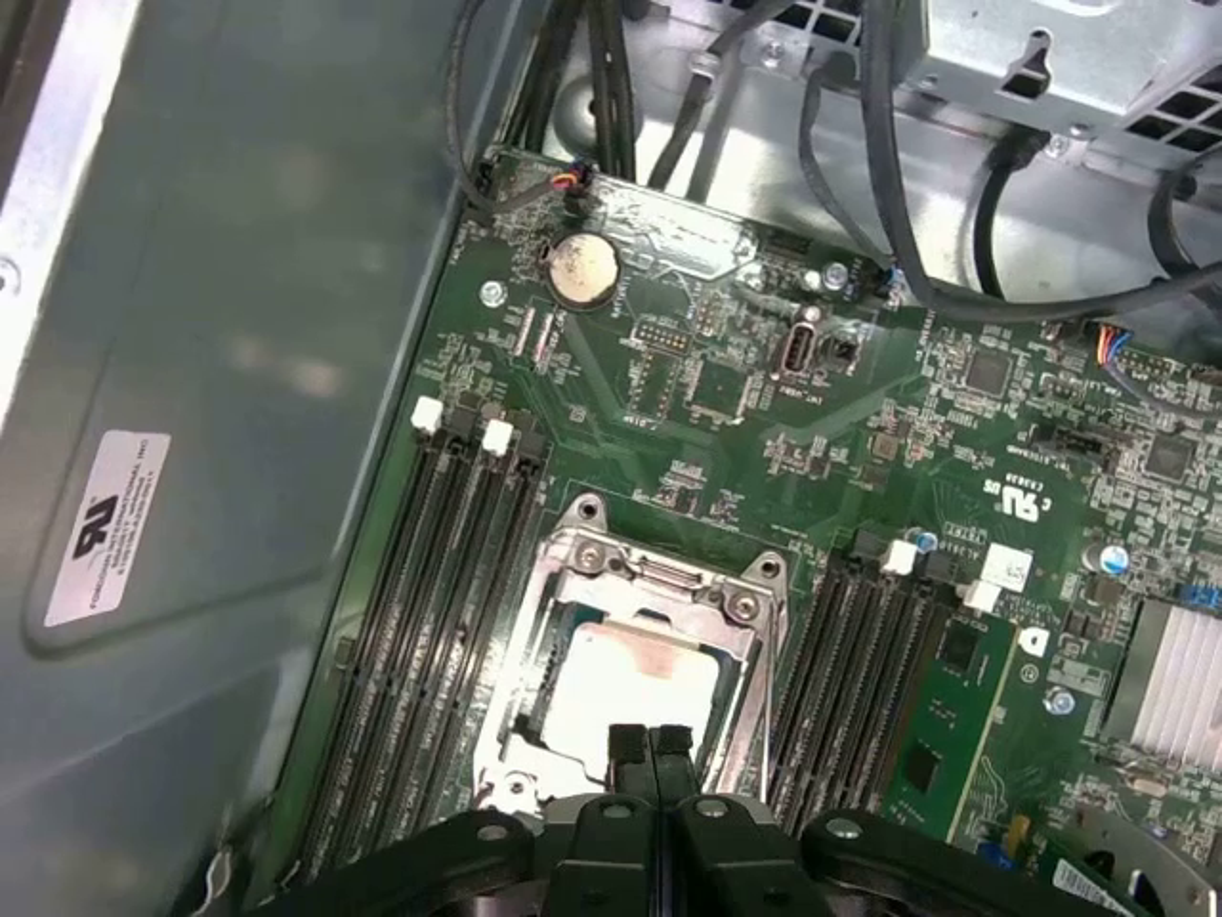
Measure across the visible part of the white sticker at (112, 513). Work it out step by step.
Real span ≈ 3.0 cm
Edge pixels: (80, 618), (137, 433)
Apparent span = √((137 - 80)² + (618 - 433)²) = 194 px
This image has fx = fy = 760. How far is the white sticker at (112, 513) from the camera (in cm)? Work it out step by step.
Distance from the camera = focal length · real span / apparent span = 760 · 3.0 / 194 = 11.8 cm
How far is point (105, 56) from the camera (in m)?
0.076
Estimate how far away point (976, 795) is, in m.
0.220
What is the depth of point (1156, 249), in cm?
21.1
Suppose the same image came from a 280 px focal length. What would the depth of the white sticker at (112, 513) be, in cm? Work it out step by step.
Distance from the camera = focal length · real span / apparent span = 280 · 3.0 / 194 = 4.3 cm
